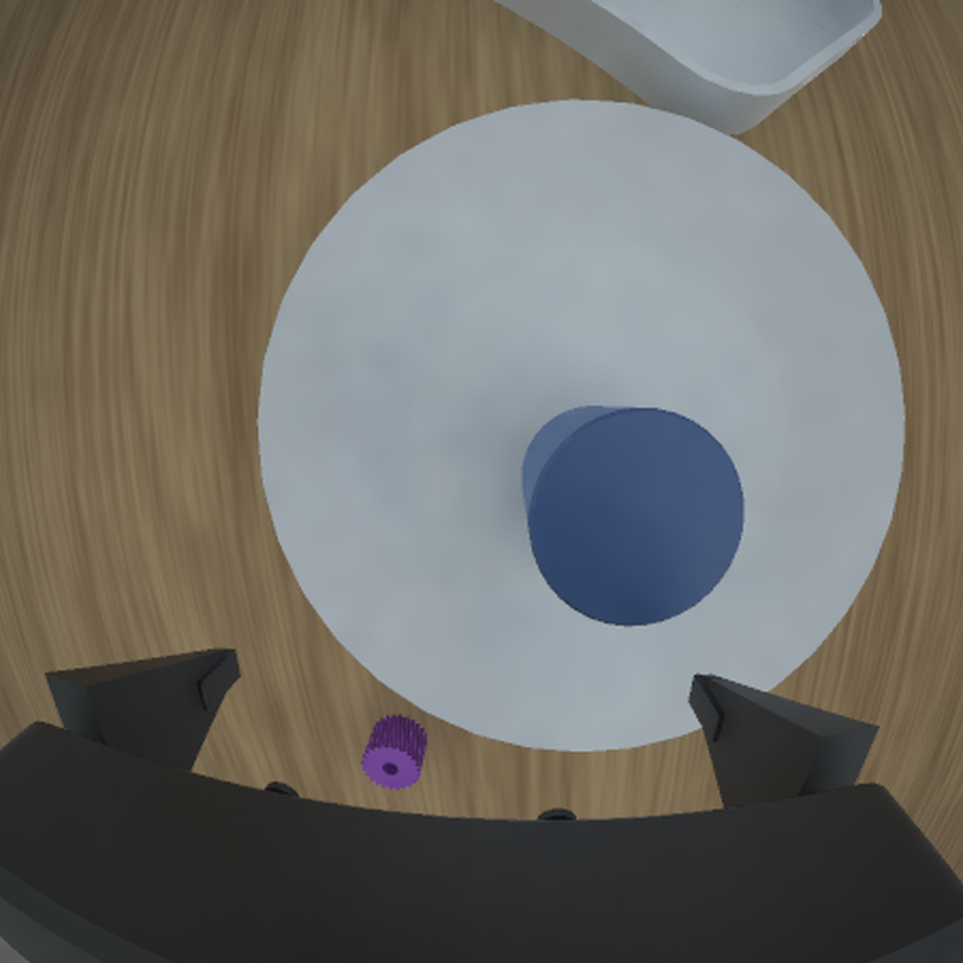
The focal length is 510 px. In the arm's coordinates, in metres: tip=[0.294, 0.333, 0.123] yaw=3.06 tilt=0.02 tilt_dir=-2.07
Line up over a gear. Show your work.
Gear: at (398, 748)
Going straight down, the gripper lands at: (476, 574)
Offset right in the picture ≈ -0.028 m
Offset up in the picture ≈ -0.065 m
Picture right, in the arm's axes = (cos(yaw), sin(yaw)) = (cos(3.06), sin(3.06)) = (-0.997, 0.082)
Picture up, in the arm's axes = (-sin(yaw), cos(yaw)) = (-0.082, -0.997)
Move = offset right · picture right + offset up · picture up = -0.028 · (-0.997, 0.082) + (-0.065) · (-0.082, -0.997) = (0.033, 0.063) m
Goal = tip + move = (0.294, 0.333) + (0.033, 0.063) = (0.327, 0.396) m
Length of the move = √(0.033² + 0.063²) = 0.071 m
Lined up to begin with (within 0.02 m)? 0.071 ≥ 0.02, so no
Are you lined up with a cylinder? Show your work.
Cylinder: at (630, 511)
Going straight down, the gripper lands at: (476, 574)
Offset right in the picture ≈ 0.035 m
Offset up in the picture ≈ 0.038 m
Picture right, in the arm's axes = (cos(yaw), sin(yaw)) = (cos(3.06), sin(3.06)) = (-0.997, 0.082)
Picture up, in the arm's axes = (-sin(yaw), cos(yaw)) = (-0.082, -0.997)
Move = offset right · picture right + offset up · picture up = 0.035 · (-0.997, 0.082) + 0.038 · (-0.082, -0.997) = (-0.038, -0.035) m
Goal = tip + move = (0.294, 0.333) + (-0.038, -0.035) = (0.256, 0.298) m
Length of the move = √((-0.038)² + (-0.035)²) = 0.052 m
Lined up (within 0.02 m)? 0.052 ≥ 0.02, so no
